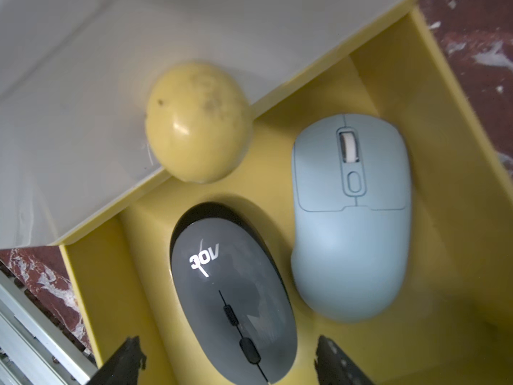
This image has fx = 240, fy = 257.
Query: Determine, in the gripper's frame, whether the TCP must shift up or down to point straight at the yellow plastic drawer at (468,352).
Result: Down.
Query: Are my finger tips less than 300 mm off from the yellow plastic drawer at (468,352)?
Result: Yes.
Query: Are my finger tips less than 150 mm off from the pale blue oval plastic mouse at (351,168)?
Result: Yes.
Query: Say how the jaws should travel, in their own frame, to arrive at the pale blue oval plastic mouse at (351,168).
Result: Right: 61 mm / up: 52 mm / forward: 55 mm.
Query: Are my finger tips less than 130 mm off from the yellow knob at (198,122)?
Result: Yes.
